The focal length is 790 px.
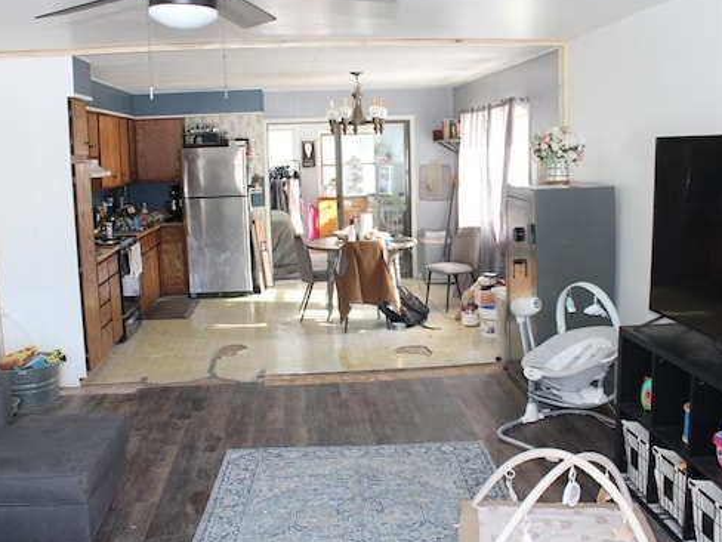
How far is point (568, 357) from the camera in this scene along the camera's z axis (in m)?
4.17

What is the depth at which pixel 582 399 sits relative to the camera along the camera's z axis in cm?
425

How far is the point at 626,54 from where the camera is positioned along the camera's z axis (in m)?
4.63

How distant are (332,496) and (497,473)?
4.70 feet

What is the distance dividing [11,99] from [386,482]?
3.60 metres

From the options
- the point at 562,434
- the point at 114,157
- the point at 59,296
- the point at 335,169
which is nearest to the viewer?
the point at 562,434

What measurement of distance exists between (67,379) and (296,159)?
618cm

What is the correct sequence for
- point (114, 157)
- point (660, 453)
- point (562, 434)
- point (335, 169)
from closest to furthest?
point (660, 453) < point (562, 434) < point (114, 157) < point (335, 169)

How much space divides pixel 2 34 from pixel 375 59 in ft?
9.82

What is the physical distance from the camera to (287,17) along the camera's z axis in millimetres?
4302

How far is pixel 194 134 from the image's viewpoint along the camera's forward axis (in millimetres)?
8761

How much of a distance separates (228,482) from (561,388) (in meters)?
1.83

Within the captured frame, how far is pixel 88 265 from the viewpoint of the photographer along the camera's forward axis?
5701mm

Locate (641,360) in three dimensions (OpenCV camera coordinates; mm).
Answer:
(1311, 419, 3718)

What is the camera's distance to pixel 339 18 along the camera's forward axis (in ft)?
14.3

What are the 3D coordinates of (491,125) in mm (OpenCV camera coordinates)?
(1240, -1381, 7507)

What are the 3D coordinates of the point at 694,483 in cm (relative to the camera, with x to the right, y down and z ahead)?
(128, 82, 306)

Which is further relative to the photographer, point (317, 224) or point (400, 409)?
point (317, 224)

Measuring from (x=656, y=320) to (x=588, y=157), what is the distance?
68.5 inches

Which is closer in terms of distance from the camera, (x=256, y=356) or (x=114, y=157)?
(x=256, y=356)

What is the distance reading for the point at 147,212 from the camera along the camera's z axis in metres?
9.06

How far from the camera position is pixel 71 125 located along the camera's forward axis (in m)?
5.40

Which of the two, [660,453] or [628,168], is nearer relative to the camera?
[660,453]
